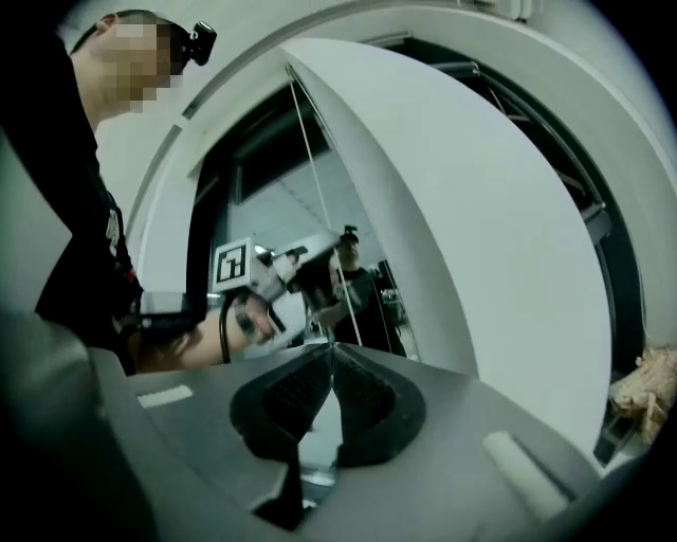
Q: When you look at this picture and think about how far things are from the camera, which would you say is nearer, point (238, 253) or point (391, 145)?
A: Point (391, 145).
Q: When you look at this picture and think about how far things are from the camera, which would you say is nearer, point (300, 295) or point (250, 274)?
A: Point (250, 274).
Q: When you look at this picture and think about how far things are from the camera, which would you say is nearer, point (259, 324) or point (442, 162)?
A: Point (442, 162).
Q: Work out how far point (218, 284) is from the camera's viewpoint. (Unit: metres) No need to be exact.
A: ~0.19 m.
